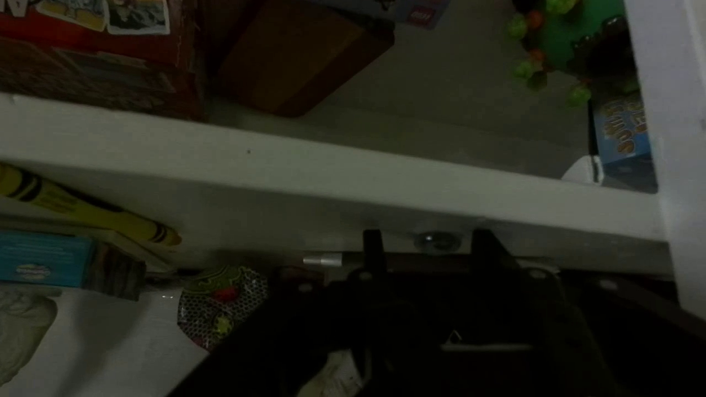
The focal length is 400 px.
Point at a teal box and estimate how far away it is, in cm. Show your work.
Location: (42, 258)
Endpoints: (43, 284), (47, 234)
Apparent size = √((47 − 43)² + (284 − 234)²) = 50 px
Physical size ≈ 2.1 cm
Distance = focal length × physical size ÷ apparent size = 400 × 2.1 ÷ 50 = 16.8 cm
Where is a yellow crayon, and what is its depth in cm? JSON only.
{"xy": [25, 186], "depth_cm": 12.3}
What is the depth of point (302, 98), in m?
0.526
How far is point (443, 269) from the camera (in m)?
0.216
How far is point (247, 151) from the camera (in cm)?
13.4
